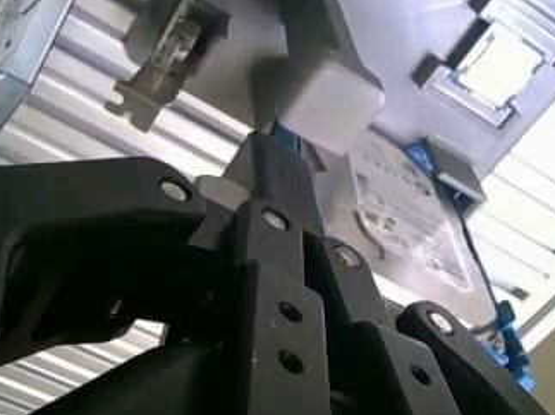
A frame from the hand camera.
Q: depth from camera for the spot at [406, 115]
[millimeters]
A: 378 mm
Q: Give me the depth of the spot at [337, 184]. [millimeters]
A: 300 mm
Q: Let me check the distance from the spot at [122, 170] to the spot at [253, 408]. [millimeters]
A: 51 mm
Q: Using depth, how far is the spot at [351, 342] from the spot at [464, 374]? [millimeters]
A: 20 mm
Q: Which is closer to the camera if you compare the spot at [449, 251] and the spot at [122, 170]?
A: the spot at [122, 170]
